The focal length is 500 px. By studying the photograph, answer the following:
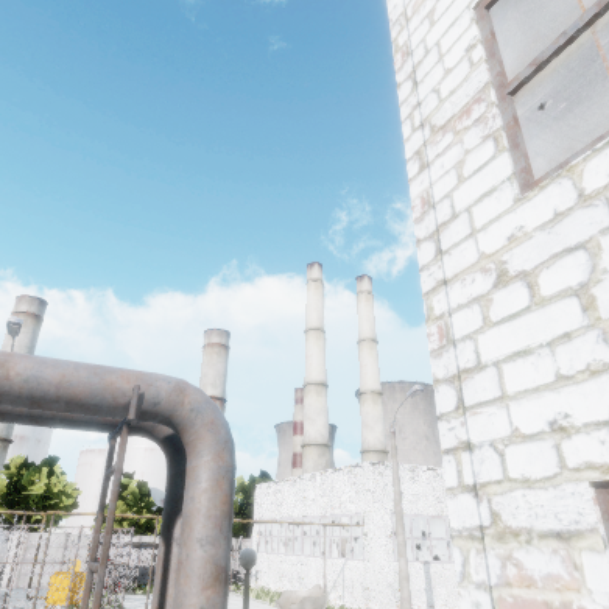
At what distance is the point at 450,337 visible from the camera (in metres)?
3.93

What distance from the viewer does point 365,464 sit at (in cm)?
3102

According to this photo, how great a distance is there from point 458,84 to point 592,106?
11.4ft

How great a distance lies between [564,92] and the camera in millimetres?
6534

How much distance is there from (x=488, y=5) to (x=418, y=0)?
1272mm

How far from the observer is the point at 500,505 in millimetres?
3262

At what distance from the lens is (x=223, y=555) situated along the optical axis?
5560mm

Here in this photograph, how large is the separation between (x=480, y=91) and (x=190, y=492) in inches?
199

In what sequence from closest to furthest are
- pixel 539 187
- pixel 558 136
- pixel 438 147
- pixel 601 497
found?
pixel 601 497, pixel 539 187, pixel 438 147, pixel 558 136

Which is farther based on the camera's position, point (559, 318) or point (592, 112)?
point (592, 112)

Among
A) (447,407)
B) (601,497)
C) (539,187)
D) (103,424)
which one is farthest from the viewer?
(103,424)

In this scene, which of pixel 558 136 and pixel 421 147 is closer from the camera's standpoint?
pixel 421 147

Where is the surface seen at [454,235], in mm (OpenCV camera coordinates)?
(1214, -575, 4109)

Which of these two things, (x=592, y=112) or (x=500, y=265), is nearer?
(x=500, y=265)

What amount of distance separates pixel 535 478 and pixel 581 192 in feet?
5.75

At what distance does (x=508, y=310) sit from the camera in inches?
137

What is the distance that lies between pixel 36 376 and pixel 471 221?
15.2 ft

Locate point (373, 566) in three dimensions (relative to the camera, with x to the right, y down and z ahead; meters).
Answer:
(3.70, 14.29, 28.62)

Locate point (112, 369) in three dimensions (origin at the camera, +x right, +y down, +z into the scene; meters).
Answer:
(-2.24, 0.74, 5.76)

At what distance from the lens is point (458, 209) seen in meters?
4.12

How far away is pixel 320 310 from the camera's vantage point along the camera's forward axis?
57.0m

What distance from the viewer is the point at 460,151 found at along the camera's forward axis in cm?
423

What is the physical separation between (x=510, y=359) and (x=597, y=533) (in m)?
1.07
